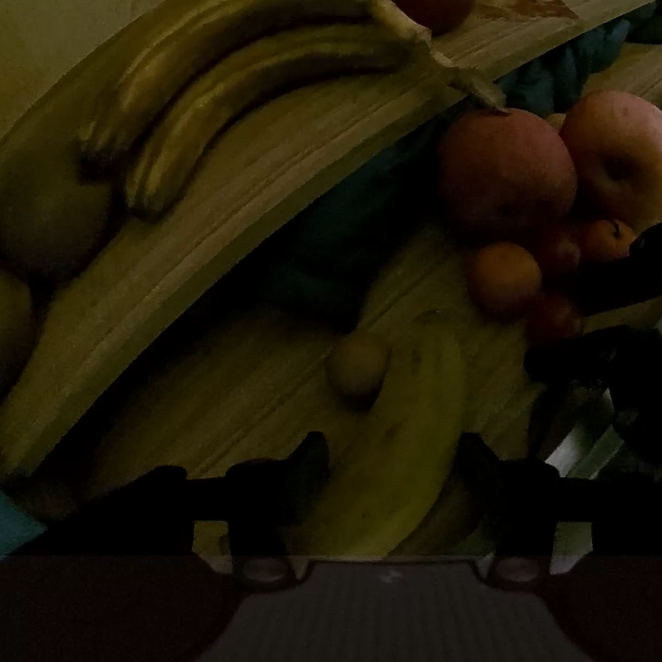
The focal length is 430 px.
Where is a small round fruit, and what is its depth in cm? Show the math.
Location: (503, 274)
Edge pixels: (470, 257), (530, 299)
Span in the image = √((530 − 470)² + (299 − 257)²) = 73 px
Actual span ≈ 3.0 cm
Distance = focal length × actual span ÷ span in the image = 430 × 3.0 ÷ 73 = 17.7 cm
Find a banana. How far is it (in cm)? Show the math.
Location: (387, 481)
Edge pixels: (362, 431), (447, 478)
Span in the image = √((447 − 362)² + (478 − 431)²) = 97 px
Actual span ≈ 3.3 cm
Distance = focal length × actual span ÷ span in the image = 430 × 3.3 ÷ 97 = 14.6 cm
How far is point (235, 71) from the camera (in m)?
0.151
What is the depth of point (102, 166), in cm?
12.8
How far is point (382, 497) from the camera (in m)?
0.131
